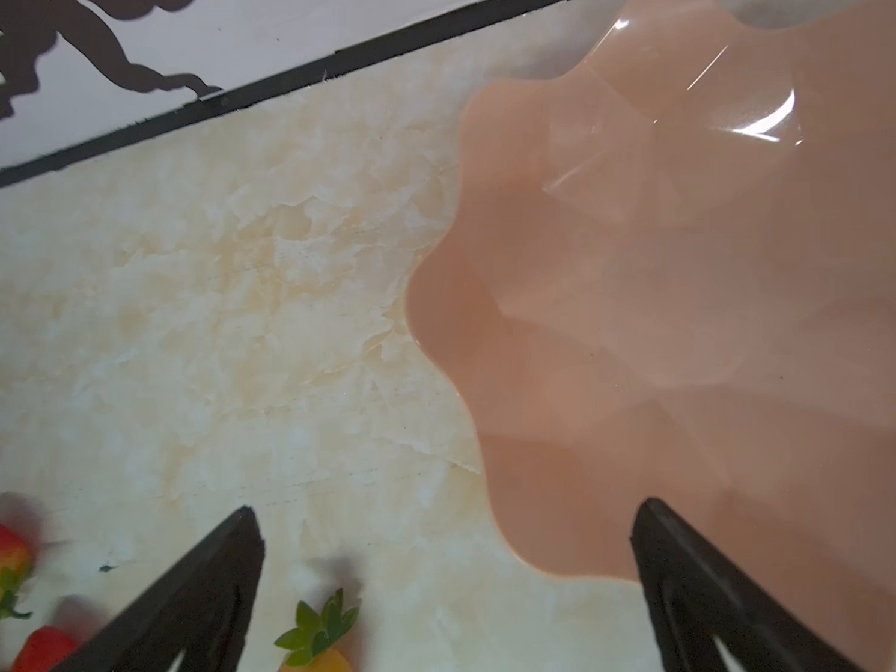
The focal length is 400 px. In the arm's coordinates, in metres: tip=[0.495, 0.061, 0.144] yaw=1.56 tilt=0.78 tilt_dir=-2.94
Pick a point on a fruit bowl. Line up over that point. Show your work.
Fruit bowl: pixel (726, 287)
Going straight down, the gripper lands at: (490, 488)
Offset right in the picture: about 0.123 m
Offset up in the picture: about 0.090 m
Picture right, in the arm's axes = (cos(yaw), sin(yaw)) = (cos(1.56), sin(1.56)) = (0.011, 1.000)
Picture up, in the arm's axes = (-sin(yaw), cos(yaw)) = (-1.000, 0.011)
Move = offset right * picture right + offset up * picture up = 0.123 * (0.011, 1.000) + 0.090 * (-1.000, 0.011) = (-0.089, 0.124) m
Goal = tip + move = (0.495, 0.061) + (-0.089, 0.124) = (0.406, 0.185) m
Distance to move = sqrt((-0.089)^2 + 0.124^2) = 0.153 m
Lined up before the move (within 0.02 m)? 0.153 >= 0.02, so no
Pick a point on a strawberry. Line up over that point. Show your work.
Strawberry: pixel (49, 645)
Going straight down, the gripper lands at: (490, 488)
Offset right in the picture: about -0.268 m
Offset up in the picture: about -0.093 m
Picture right, in the arm's axes = (cos(yaw), sin(yaw)) = (cos(1.56), sin(1.56)) = (0.011, 1.000)
Picture up, in the arm's axes = (-sin(yaw), cos(yaw)) = (-1.000, 0.011)
Move = offset right * picture right + offset up * picture up = -0.268 * (0.011, 1.000) + (-0.093) * (-1.000, 0.011) = (0.090, -0.269) m
Goal = tip + move = (0.495, 0.061) + (0.090, -0.269) = (0.585, -0.208) m
Distance to move = sqrt(0.090^2 + (-0.269)^2) = 0.284 m
Lined up before the move (within 0.02 m)? 0.284 >= 0.02, so no
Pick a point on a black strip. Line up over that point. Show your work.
Black strip: pixel (454, 21)
Going straight down, the gripper lands at: (490, 488)
Offset right in the picture: about -0.028 m
Offset up in the picture: about 0.306 m
Picture right, in the arm's axes = (cos(yaw), sin(yaw)) = (cos(1.56), sin(1.56)) = (0.011, 1.000)
Picture up, in the arm's axes = (-sin(yaw), cos(yaw)) = (-1.000, 0.011)
Move = offset right * picture right + offset up * picture up = -0.028 * (0.011, 1.000) + 0.306 * (-1.000, 0.011) = (-0.306, -0.025) m
Goal = tip + move = (0.495, 0.061) + (-0.306, -0.025) = (0.189, 0.036) m
Distance to move = sqrt((-0.306)^2 + (-0.025)^2) = 0.307 m
Lined up before the move (within 0.02 m)? 0.307 >= 0.02, so no
